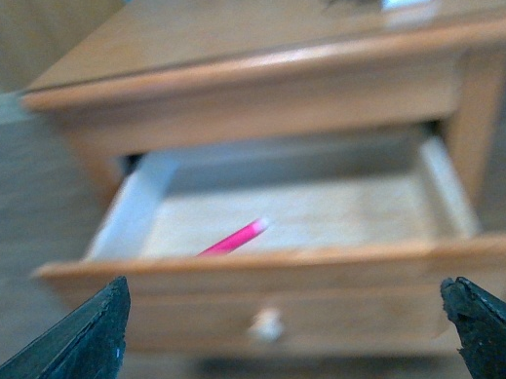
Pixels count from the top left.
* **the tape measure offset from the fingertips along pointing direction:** Tape measure not found
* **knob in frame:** Yes
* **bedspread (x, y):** Can't see any bedspread
